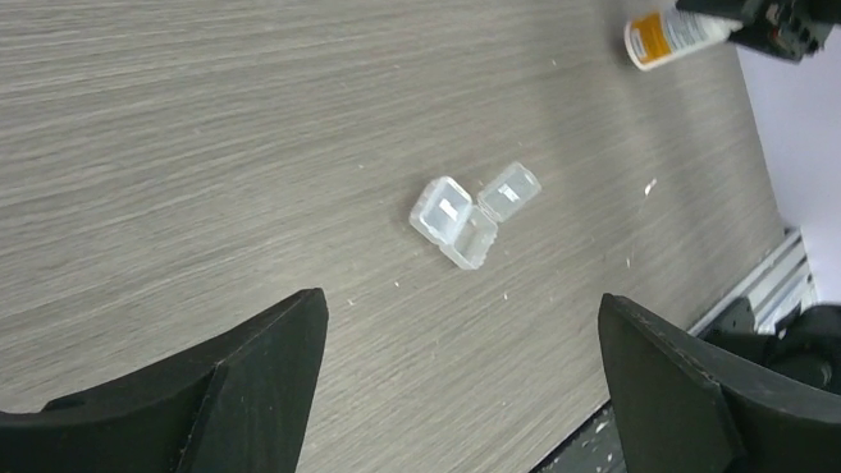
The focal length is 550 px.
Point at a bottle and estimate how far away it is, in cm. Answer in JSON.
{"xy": [676, 35], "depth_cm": 51.2}
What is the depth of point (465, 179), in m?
0.405
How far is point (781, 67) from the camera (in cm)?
71.7
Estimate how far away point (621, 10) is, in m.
0.561
